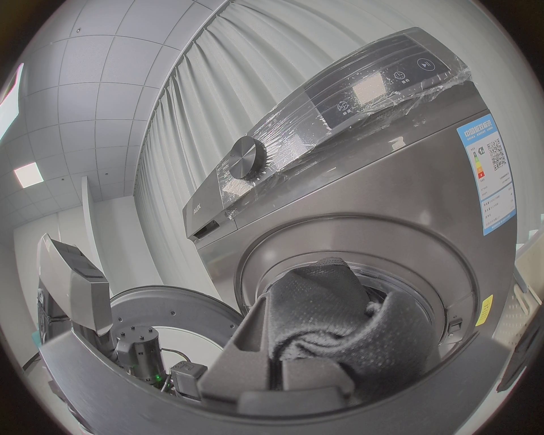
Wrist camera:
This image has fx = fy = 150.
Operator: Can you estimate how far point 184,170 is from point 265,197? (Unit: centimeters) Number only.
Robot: 137.2
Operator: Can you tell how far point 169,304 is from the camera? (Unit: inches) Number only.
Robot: 9.3
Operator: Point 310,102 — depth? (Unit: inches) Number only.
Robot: 5.3
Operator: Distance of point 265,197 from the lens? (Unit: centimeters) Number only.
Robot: 19.6
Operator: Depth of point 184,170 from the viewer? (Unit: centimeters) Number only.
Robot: 122.0
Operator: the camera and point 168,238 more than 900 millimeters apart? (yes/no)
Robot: yes
